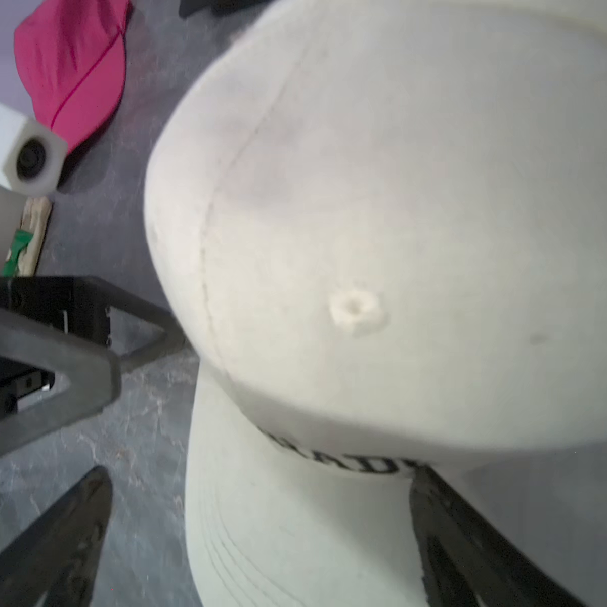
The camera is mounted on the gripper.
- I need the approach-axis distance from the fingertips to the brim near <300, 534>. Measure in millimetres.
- 24 millimetres
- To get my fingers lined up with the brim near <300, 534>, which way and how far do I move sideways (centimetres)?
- right: 1.8 centimetres
